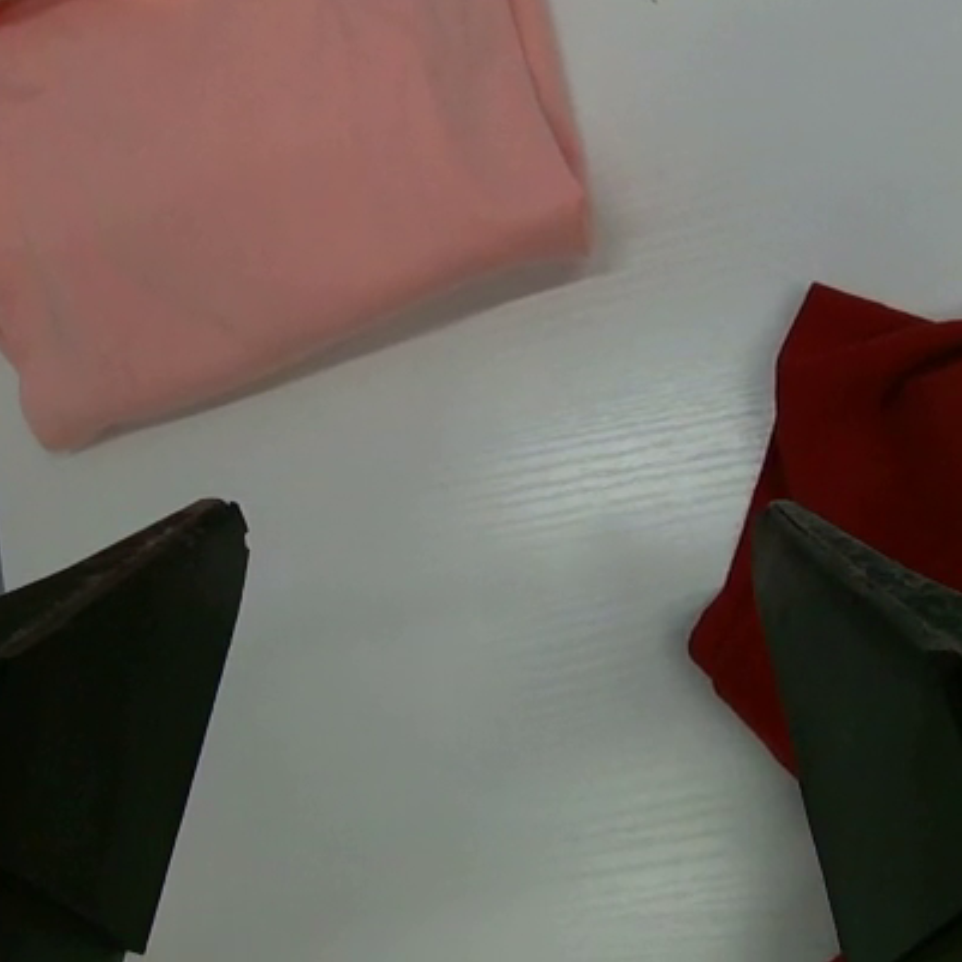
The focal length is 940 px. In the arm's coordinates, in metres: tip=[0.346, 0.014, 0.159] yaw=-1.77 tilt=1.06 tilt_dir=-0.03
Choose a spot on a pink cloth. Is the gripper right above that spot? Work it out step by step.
Pink cloth: pixel (202, 89)
Spot straight below the gripper: (643, 526)
Error right in the image ≈ -0.129 m
Error up in the image ≈ 0.137 m
Image right, in the arm's axes = (cos(yaw), sin(yaw)) = (cos(-1.77), sin(-1.77)) = (-0.198, -0.980)
Image up, in the arm's axes = (-sin(yaw), cos(yaw)) = (0.980, -0.198)
Move = error right × image right + error up × image up = -0.129 × (-0.198, -0.980) + 0.137 × (0.980, -0.198) = (0.160, 0.099) m
Goal = tip + move = (0.346, 0.014) + (0.160, 0.099) = (0.506, 0.113) m
Distance to move = √(0.160² + 0.099²) = 0.188 m
Lined up (within 0.02 m)? 0.188 ≥ 0.02, so no
